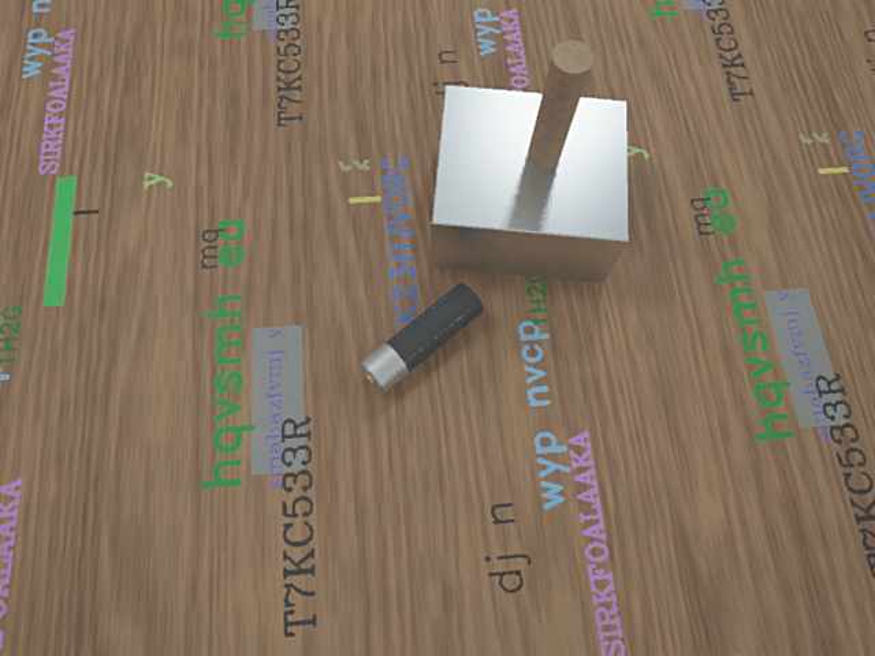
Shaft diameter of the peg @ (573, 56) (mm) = 13
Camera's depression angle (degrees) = 69
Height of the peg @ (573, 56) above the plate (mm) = 50
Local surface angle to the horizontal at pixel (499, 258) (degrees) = 90
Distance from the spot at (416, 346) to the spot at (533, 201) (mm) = 68
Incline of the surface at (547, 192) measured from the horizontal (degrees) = 0
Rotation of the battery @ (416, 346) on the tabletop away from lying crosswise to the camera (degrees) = 41
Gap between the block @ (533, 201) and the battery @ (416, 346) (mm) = 10
